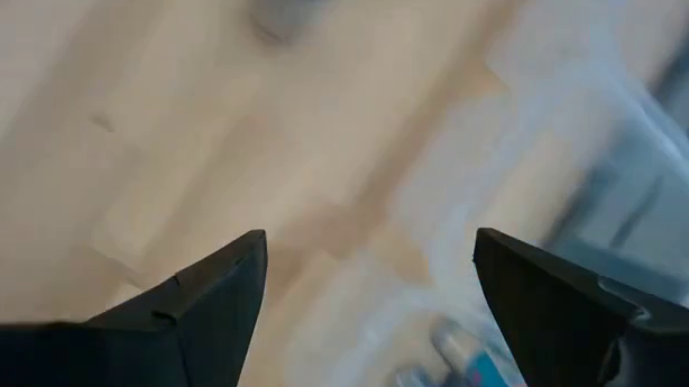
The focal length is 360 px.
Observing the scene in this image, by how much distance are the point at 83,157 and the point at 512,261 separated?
1.189 feet

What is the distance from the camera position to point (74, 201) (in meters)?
0.326

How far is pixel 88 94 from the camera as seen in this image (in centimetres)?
31.1

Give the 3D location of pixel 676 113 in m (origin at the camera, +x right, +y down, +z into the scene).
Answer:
(0.392, -0.094, 0.440)

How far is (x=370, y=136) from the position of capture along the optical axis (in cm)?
37.5

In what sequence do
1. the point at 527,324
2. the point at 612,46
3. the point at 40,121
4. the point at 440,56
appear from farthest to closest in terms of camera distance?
the point at 612,46 → the point at 440,56 → the point at 40,121 → the point at 527,324

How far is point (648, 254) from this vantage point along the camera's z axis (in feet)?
1.367

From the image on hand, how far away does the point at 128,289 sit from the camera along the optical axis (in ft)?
1.167

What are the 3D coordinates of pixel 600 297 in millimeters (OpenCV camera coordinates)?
(48, 19, 69)

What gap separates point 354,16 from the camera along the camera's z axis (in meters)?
0.348

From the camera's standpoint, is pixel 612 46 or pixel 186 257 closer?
pixel 186 257

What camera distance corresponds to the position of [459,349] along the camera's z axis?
0.432 m

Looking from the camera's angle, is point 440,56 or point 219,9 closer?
point 219,9

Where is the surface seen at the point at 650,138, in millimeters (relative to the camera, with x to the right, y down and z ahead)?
(365, -66, 444)

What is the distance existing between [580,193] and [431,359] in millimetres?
276

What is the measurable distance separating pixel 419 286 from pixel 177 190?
11.07 inches

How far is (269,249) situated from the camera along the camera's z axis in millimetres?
375

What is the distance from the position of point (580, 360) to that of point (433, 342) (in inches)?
16.12

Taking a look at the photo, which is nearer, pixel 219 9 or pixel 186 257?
pixel 219 9

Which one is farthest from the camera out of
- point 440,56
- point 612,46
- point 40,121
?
point 612,46

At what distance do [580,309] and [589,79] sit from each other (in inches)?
17.83

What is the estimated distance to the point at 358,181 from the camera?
38.2cm

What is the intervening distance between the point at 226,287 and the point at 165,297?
0.040 feet
